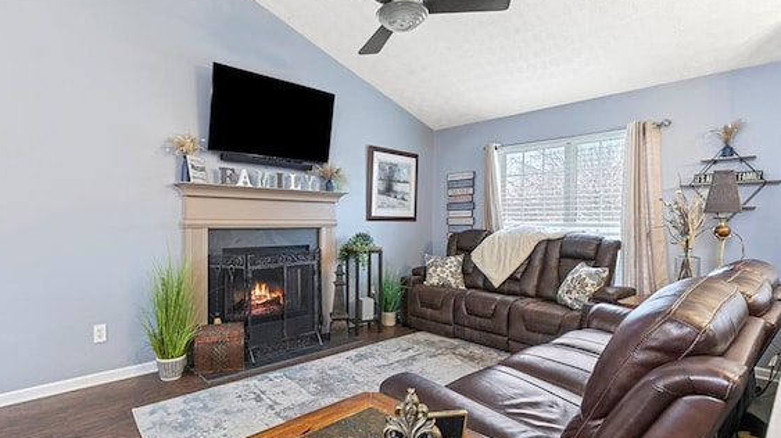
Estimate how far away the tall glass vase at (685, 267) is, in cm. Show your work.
Edge pixels: (682, 251), (682, 279)
Physical size ≈ 23.3 cm
Apparent size = 279 - 251 = 28 px
Focal length ≈ 400 px
Distance = focal length * physical size / apparent size = 400 * 23.3 / 28 = 332.9 cm
